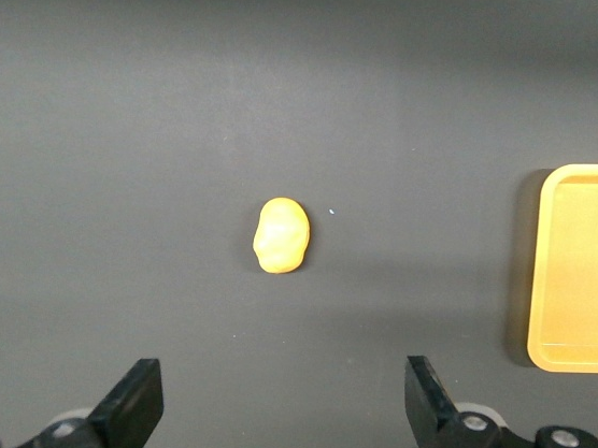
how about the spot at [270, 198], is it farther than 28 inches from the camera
Nope.
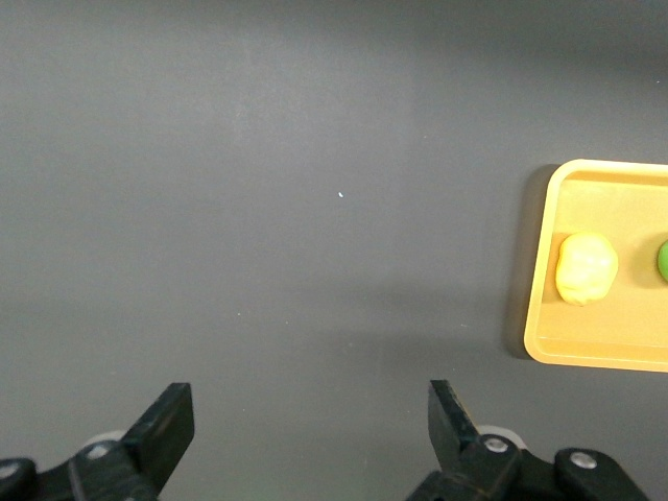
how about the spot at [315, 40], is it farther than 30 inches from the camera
Nope.
